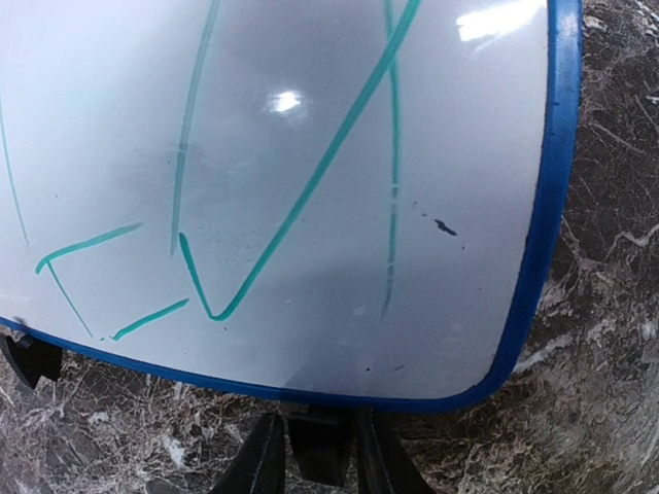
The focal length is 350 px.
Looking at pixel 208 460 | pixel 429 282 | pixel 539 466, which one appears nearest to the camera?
pixel 429 282

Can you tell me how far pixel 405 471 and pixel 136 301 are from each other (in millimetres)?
79

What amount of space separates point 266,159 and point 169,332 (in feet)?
0.184

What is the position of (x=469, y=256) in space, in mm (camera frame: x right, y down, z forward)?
(29, 2, 64)

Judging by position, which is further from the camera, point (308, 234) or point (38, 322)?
point (38, 322)

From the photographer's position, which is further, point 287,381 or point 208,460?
point 208,460

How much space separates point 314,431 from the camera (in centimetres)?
8.6

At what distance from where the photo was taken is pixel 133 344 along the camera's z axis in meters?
0.096

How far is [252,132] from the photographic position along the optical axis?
0.204ft

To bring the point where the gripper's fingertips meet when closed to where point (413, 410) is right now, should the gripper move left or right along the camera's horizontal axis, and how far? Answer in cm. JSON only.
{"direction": "right", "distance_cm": 2.4}

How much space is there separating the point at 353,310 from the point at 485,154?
0.041 m

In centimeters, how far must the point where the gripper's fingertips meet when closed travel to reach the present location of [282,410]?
2.9

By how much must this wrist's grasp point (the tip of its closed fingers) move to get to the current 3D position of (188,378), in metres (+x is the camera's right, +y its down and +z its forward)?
(-0.040, -0.013, 0.003)

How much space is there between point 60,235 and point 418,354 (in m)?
0.101

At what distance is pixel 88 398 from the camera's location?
5.34 inches

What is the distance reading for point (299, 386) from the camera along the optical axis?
0.284ft

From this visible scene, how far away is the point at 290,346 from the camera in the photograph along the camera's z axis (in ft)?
0.266

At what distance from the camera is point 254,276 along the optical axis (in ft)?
0.247

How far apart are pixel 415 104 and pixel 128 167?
0.061 m

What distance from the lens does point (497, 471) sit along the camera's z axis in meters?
0.097

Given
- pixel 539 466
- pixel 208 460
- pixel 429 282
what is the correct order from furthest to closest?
pixel 208 460 > pixel 539 466 > pixel 429 282

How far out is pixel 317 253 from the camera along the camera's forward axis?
0.230ft

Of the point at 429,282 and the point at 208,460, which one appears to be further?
the point at 208,460

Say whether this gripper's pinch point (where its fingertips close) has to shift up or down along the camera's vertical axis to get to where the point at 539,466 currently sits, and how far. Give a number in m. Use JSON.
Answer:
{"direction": "down", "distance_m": 0.027}

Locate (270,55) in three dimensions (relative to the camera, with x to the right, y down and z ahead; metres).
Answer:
(-0.009, -0.034, 0.055)

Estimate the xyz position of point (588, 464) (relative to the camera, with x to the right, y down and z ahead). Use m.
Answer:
(0.101, 0.081, 0.088)

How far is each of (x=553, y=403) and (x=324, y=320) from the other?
0.309ft
